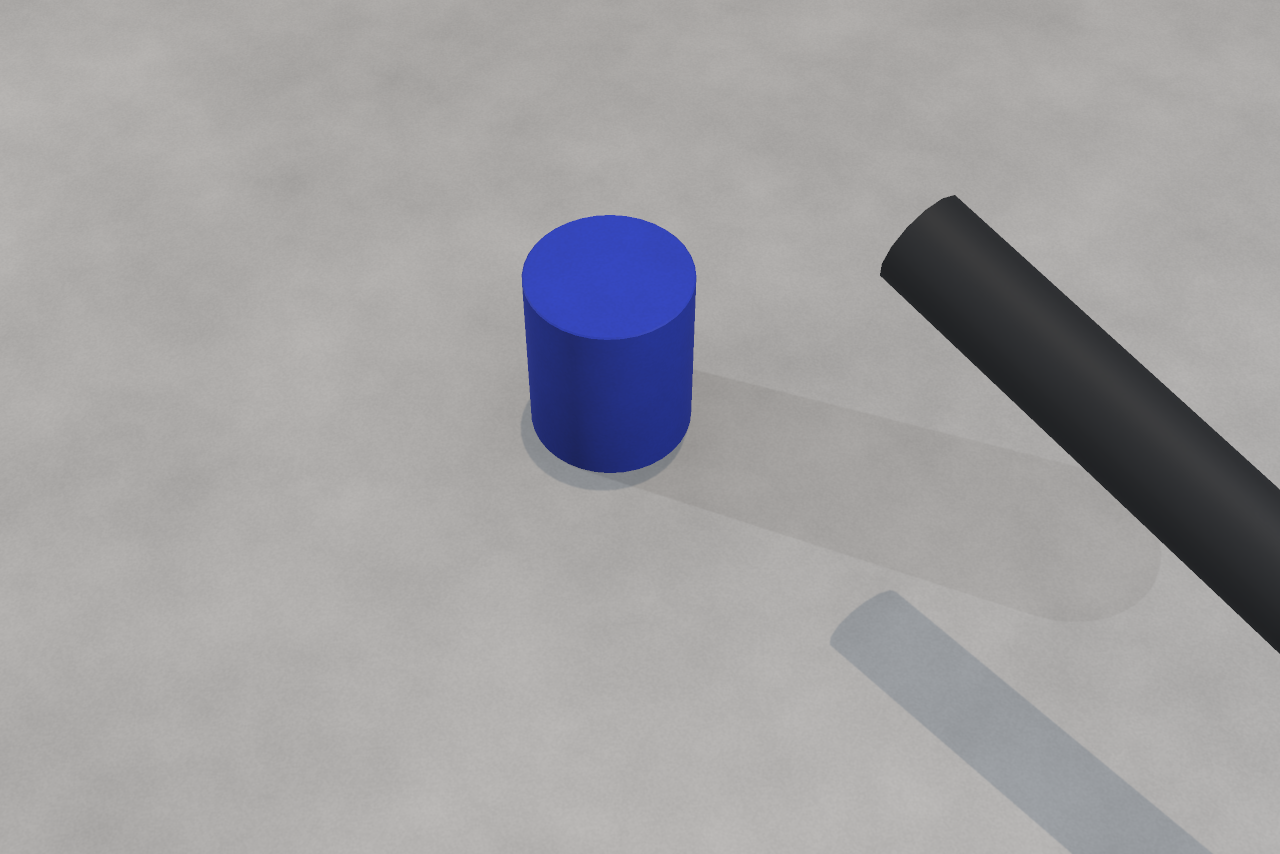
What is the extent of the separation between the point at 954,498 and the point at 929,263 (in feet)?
0.419

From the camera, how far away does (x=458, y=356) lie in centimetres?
48.1

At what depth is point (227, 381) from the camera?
475 millimetres

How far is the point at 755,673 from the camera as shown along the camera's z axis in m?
0.416

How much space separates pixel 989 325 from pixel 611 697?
13.8 centimetres

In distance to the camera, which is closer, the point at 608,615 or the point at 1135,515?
the point at 1135,515

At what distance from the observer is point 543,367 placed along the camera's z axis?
0.434m

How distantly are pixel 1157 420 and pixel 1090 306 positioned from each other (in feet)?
0.598

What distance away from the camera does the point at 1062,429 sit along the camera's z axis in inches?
12.83

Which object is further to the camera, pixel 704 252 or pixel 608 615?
pixel 704 252

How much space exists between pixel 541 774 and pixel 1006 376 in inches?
5.72

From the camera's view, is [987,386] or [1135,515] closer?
[1135,515]

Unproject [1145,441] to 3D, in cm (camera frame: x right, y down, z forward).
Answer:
(9.2, 0.3, 31.7)

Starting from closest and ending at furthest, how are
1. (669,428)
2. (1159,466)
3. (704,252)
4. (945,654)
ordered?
(1159,466) → (945,654) → (669,428) → (704,252)

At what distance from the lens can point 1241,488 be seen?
1.023ft

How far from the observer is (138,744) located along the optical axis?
403 millimetres

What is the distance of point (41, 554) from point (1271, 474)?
0.317m

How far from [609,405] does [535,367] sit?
2.2cm

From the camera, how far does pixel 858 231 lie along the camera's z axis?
51.3 cm

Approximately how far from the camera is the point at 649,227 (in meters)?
0.439

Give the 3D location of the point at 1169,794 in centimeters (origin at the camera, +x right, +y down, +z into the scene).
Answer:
(12.0, 8.4, 39.6)

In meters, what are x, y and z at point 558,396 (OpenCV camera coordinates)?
(-0.020, -0.008, 0.437)

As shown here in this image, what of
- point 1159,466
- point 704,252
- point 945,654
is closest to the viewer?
point 1159,466
